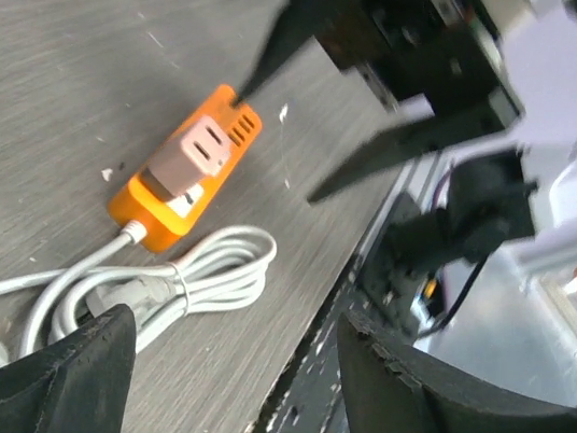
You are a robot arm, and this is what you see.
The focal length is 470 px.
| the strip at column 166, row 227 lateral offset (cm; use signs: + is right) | -4.5 |
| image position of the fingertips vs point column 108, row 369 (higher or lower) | higher |
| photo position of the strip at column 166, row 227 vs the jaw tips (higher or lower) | higher |
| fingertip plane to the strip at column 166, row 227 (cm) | 12.2 |
